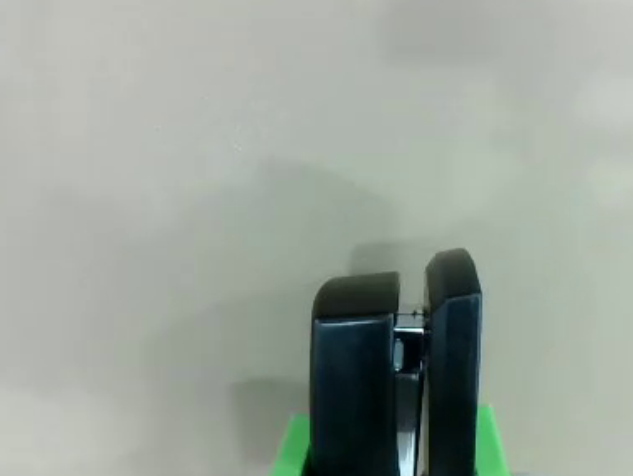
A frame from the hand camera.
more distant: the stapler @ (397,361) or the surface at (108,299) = the surface at (108,299)
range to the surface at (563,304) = 0.165 m
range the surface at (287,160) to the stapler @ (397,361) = 0.063 m
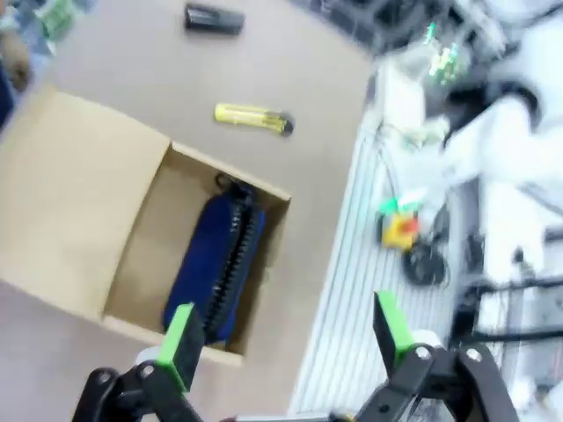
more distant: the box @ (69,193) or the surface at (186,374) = the box @ (69,193)
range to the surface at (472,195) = 1.080 m
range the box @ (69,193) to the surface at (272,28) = 0.536 m
